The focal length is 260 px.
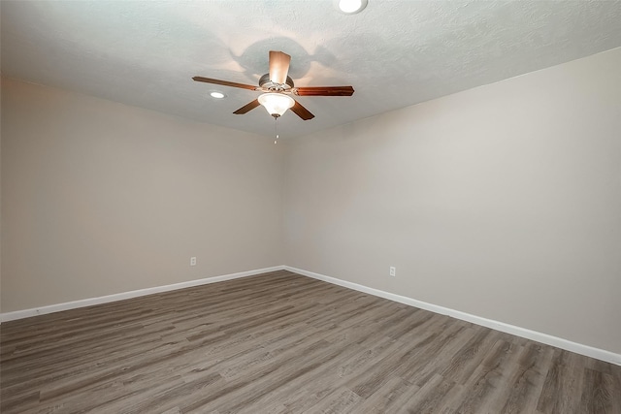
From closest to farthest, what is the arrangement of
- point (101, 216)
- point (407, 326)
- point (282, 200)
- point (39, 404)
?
1. point (39, 404)
2. point (407, 326)
3. point (101, 216)
4. point (282, 200)

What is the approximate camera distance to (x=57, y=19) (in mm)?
1868

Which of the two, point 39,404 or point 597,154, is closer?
point 39,404

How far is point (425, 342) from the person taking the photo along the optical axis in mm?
2438

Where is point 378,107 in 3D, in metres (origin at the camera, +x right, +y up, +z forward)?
(0.91, 1.32, 3.44)

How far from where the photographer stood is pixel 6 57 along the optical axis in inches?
93.0

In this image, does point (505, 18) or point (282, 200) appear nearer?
point (505, 18)

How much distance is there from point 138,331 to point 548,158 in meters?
4.30

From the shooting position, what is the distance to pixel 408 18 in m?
1.81

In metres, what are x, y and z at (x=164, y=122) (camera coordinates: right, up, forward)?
(-2.10, 1.21, 3.73)

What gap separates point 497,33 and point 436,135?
4.31 feet

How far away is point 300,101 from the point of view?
3230mm

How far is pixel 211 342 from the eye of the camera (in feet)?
7.76

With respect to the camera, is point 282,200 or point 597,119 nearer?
point 597,119

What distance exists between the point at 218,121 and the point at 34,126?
206 centimetres

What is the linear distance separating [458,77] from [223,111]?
9.51ft

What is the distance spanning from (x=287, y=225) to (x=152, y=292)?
8.12ft

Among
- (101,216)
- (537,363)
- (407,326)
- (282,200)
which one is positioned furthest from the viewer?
(282,200)

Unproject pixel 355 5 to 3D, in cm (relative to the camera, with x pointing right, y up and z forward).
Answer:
(29, 129, 166)

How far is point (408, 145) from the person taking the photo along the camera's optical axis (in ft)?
11.3

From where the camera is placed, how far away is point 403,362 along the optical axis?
6.96 ft

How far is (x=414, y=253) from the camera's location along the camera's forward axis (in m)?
3.37

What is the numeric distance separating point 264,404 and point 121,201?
312cm
